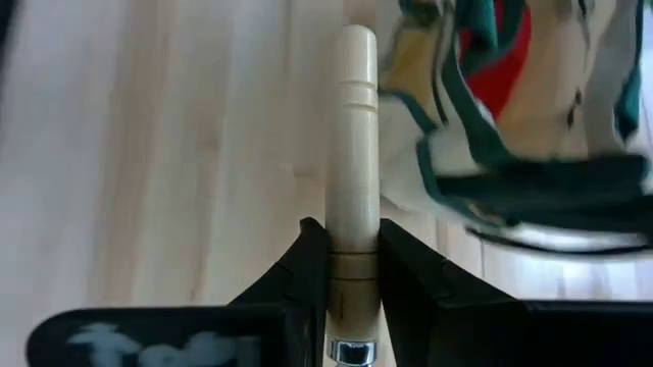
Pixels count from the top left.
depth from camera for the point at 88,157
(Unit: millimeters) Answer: ~222 mm
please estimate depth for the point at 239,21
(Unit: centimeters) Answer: ~26.7 cm
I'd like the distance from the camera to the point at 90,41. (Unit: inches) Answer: ~9.3 in
